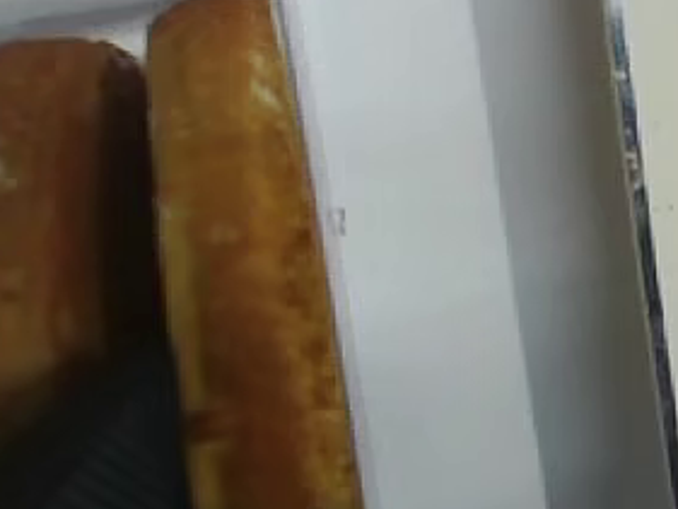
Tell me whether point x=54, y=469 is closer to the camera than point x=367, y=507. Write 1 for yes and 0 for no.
1

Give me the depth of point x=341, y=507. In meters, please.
Roughly 0.130 m from the viewpoint.

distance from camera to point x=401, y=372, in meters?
I'd say 0.230 m.

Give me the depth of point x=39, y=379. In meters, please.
I'd estimate 0.124 m.

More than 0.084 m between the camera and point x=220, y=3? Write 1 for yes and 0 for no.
1

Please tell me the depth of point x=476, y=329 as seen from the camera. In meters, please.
The depth is 0.228 m.

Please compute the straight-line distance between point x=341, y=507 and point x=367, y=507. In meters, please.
I get 0.107 m.

